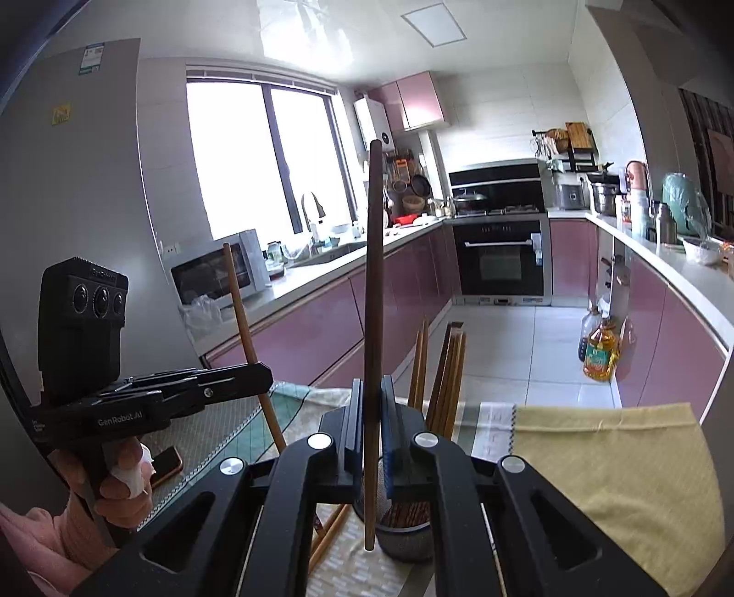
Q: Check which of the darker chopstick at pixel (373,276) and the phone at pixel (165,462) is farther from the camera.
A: phone
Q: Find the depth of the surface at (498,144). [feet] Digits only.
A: 6.9
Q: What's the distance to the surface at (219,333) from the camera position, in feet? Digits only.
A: 2.4
